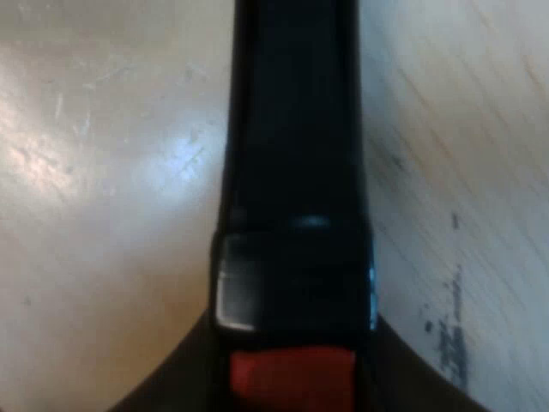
**Determine whether pixel (39, 267) is positioned at a distance of less than 9 inches from the camera.**
yes

**how far away is pixel (115, 142) from the camera in this shot
Measure in inches. Use a full sentence.**
Looking through the camera, pixel (115, 142) is about 5 inches away.

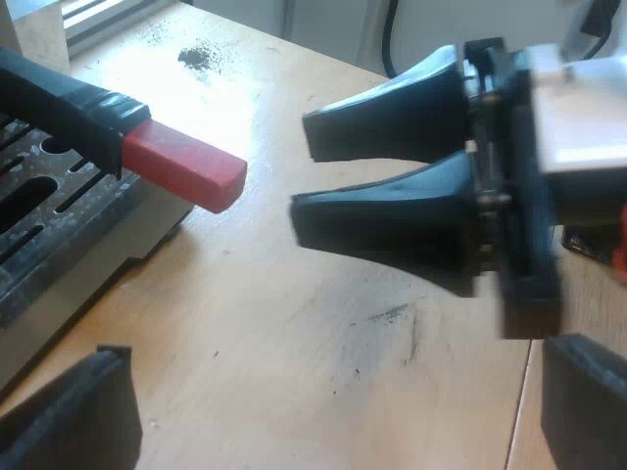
**Determine whether pixel (328, 42) is positioned at a distance of less than 30 inches from the camera.**
no

**how far away is pixel (528, 135) from the camera in this shot
Measure in inches. Use a full sentence.**
Looking through the camera, pixel (528, 135) is about 8 inches away.

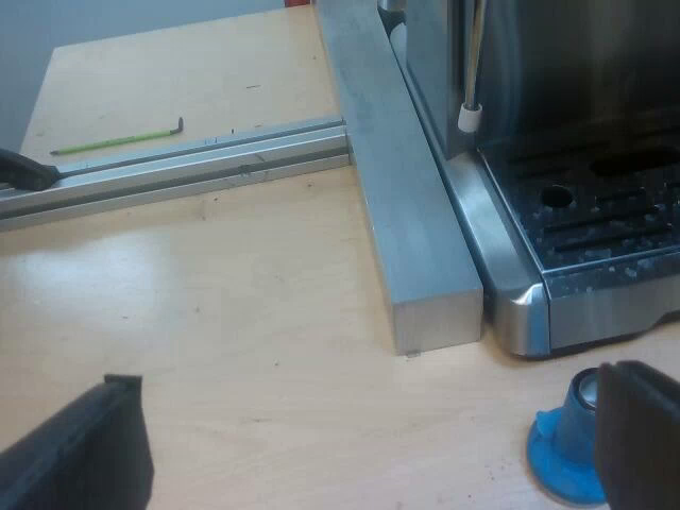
**Determine whether pixel (123, 307) is positioned at a distance of less than 12 inches from the camera.**
no

**how far away is pixel (359, 234) from the camera in this shot
Measure in inches. Use a full sentence.**
Looking through the camera, pixel (359, 234) is about 18 inches away.

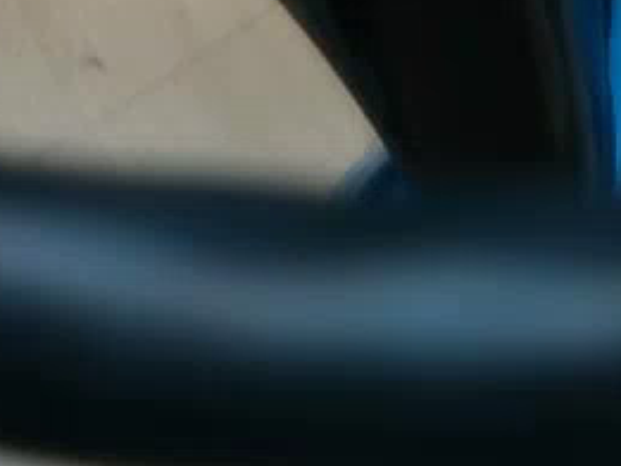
**Determine whether pixel (184, 10) is positioned at a distance of less than 23 inches from the camera.**
yes

**how far away is pixel (434, 110) from the camera in this shot
Measure in inches. Use a full sentence.**
Looking through the camera, pixel (434, 110) is about 7 inches away.

